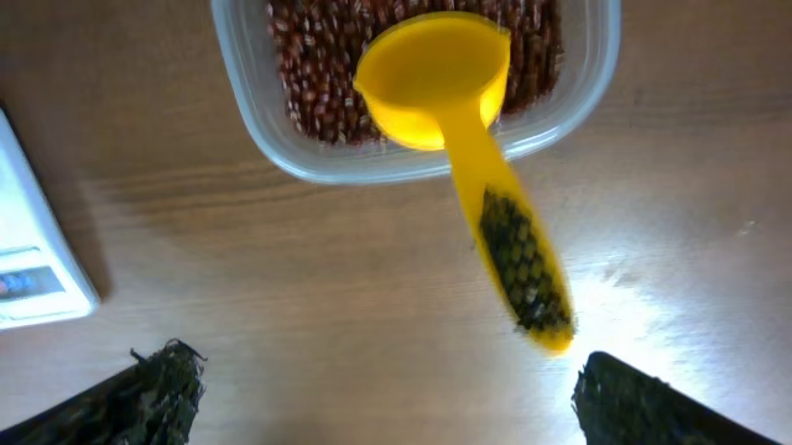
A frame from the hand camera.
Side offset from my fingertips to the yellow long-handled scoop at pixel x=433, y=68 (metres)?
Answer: Right: 0.017 metres.
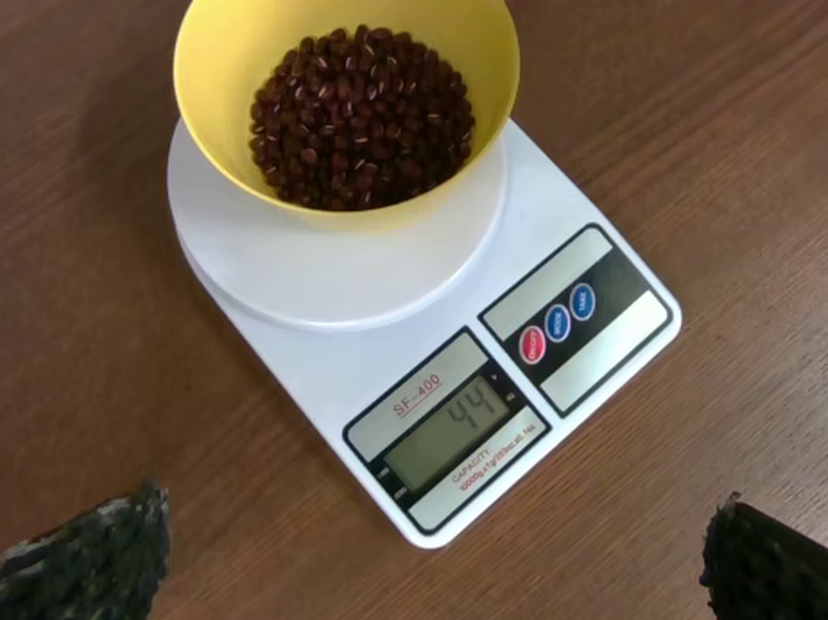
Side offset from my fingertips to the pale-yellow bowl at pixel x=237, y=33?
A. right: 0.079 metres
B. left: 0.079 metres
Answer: B
